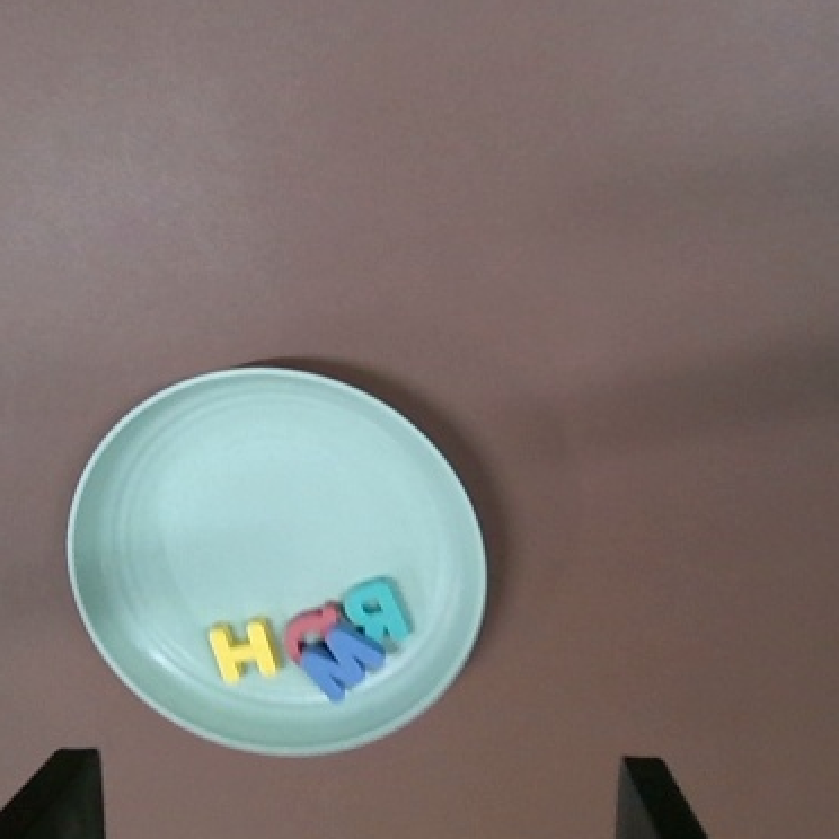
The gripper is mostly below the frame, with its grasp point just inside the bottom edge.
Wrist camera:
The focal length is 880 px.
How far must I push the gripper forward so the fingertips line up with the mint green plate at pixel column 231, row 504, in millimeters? 266
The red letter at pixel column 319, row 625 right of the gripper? No.
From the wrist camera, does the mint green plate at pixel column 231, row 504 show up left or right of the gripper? left
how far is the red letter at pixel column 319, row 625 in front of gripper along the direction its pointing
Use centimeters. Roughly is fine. 27
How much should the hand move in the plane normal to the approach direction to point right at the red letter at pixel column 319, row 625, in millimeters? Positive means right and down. -39, 39
